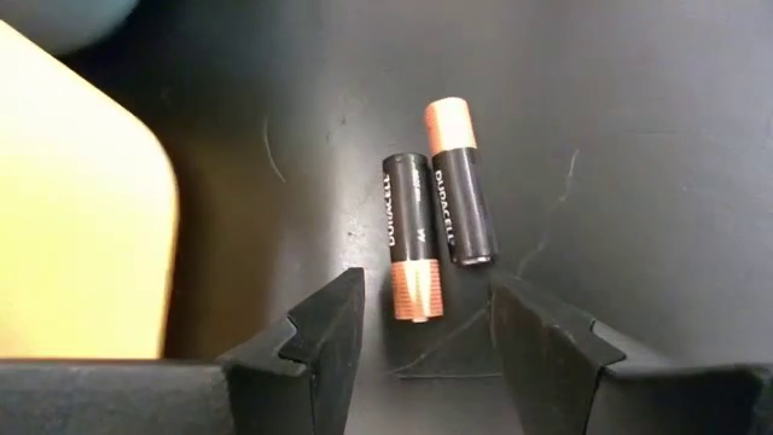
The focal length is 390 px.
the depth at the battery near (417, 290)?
Roughly 11.0 centimeters from the viewpoint.
